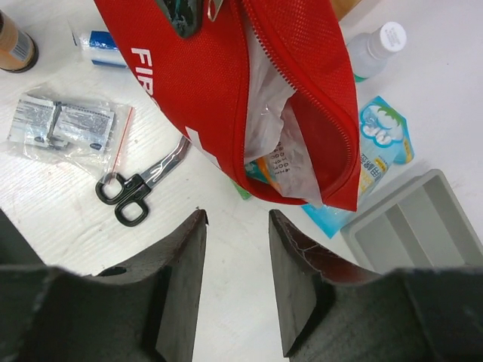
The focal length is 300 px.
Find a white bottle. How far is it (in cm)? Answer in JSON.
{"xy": [370, 50], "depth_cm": 28.3}
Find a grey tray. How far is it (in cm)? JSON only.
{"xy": [418, 226], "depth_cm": 38.0}
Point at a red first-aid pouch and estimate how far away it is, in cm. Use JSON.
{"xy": [195, 75], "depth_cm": 14.6}
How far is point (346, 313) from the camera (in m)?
0.05
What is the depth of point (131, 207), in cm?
32.1
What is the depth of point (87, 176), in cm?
31.4
